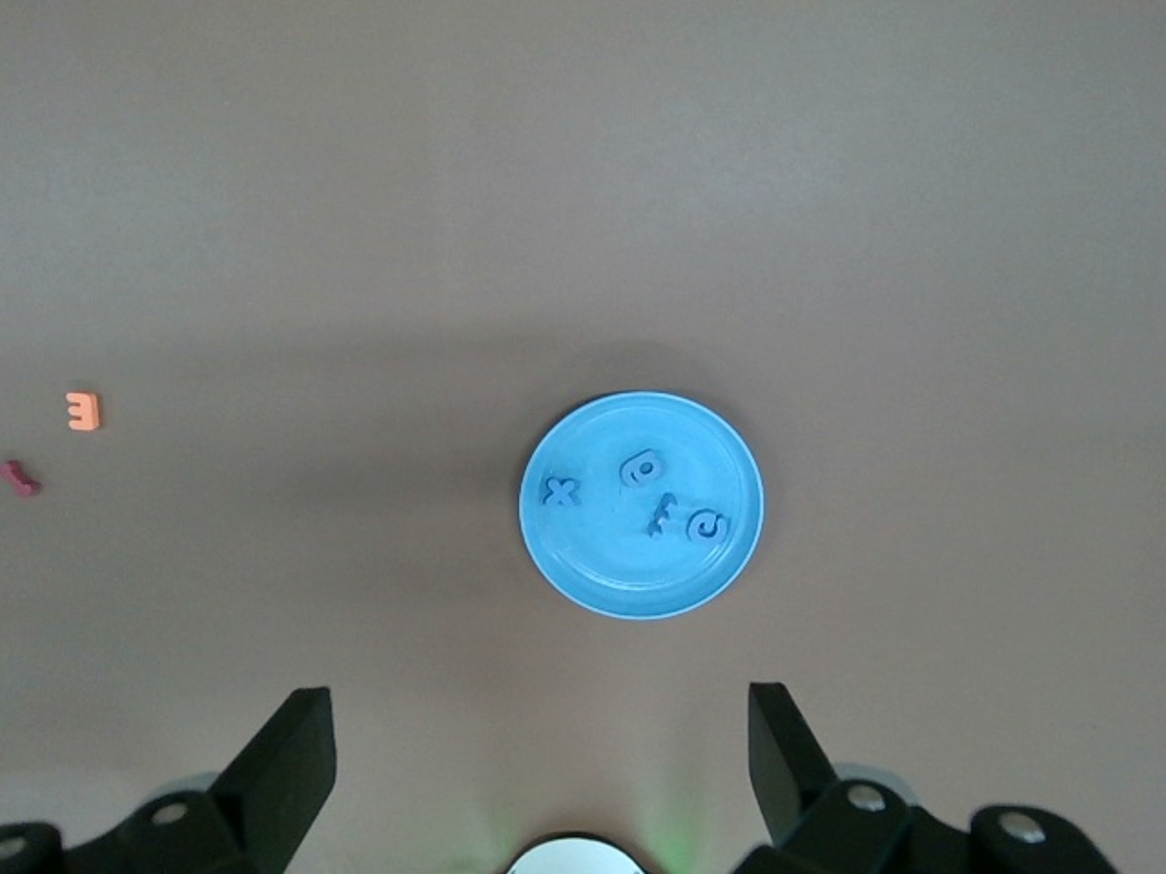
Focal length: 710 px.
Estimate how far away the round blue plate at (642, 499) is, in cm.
57.8
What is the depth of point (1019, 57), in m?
0.495
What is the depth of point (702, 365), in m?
0.563
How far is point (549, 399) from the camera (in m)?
0.574
